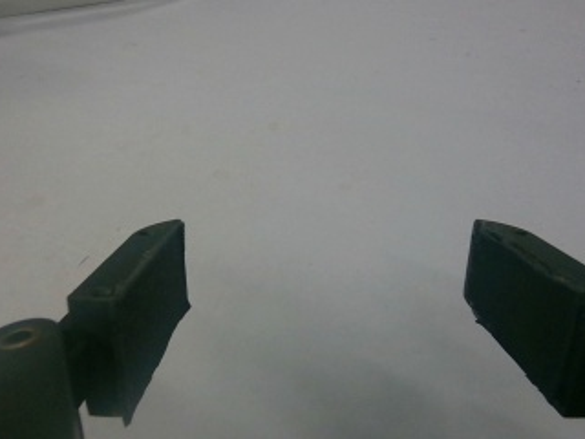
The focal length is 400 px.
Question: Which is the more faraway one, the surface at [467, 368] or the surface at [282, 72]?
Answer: The surface at [282, 72] is the more distant one.

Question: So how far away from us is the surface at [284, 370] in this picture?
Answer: I'd estimate 12.6 cm.

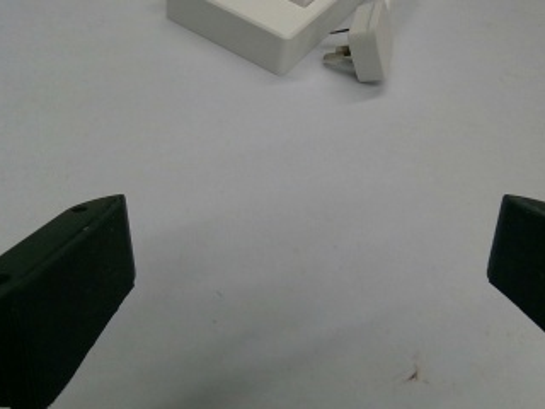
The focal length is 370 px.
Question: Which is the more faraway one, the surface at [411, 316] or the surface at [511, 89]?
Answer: The surface at [511, 89] is the more distant one.

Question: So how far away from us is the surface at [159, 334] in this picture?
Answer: I'd estimate 12.7 cm.

